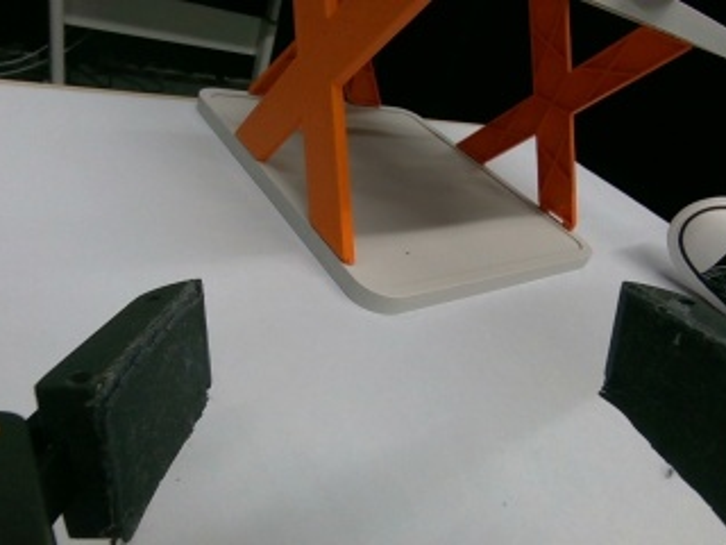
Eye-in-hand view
In this picture, how far from the camera is point (x=198, y=76), in centimeters?
Answer: 234.6 cm
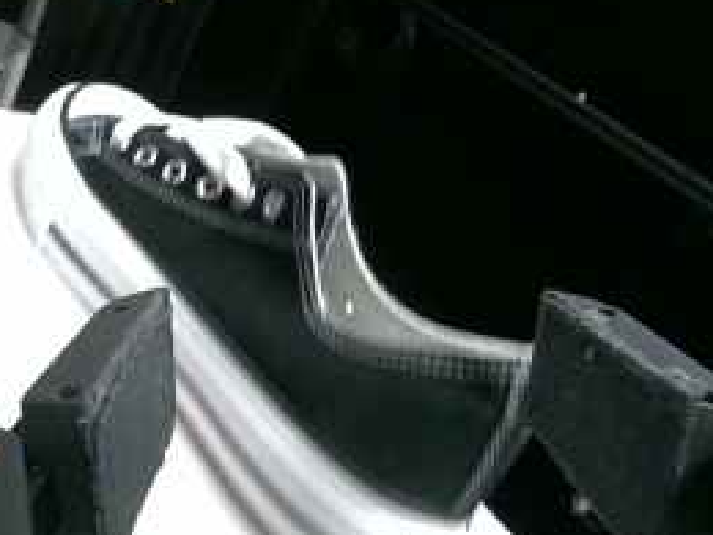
In this picture, how far from the camera is point (x=305, y=215), in centimeters?
Answer: 19.9 cm
